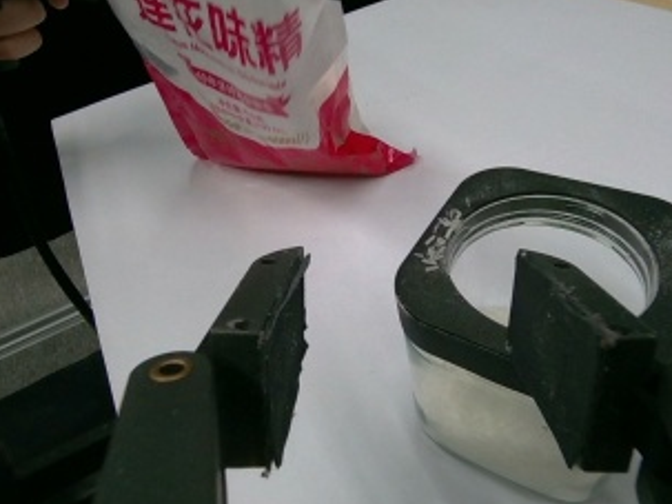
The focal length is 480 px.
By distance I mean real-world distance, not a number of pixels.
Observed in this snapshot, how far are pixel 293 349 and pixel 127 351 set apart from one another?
0.624 ft

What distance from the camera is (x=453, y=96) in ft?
1.20

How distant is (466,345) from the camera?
4.76 inches

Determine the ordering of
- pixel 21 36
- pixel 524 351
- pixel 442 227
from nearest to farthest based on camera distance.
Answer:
pixel 524 351, pixel 442 227, pixel 21 36

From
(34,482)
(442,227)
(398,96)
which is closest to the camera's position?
(34,482)

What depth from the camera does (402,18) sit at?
1.611 feet

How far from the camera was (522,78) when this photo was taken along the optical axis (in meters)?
0.37

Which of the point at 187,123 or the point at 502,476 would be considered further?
the point at 187,123

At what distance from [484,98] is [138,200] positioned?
10.31 inches

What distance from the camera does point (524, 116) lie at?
1.088ft

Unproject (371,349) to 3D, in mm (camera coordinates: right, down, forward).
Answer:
(17, 45, 221)

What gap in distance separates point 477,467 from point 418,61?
34.7 centimetres

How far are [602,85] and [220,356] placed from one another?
37.0 cm

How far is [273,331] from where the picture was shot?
7.6 cm

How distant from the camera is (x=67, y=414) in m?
0.32

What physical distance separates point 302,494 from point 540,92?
315mm

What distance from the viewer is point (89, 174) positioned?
14.99 inches

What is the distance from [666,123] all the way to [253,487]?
32.0cm

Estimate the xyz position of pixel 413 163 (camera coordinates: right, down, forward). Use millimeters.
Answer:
(51, -59, 315)

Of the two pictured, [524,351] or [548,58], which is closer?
[524,351]

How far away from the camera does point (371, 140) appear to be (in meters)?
0.30

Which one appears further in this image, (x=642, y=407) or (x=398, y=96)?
(x=398, y=96)

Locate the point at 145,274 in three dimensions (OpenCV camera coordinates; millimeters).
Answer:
(-111, 13, 287)
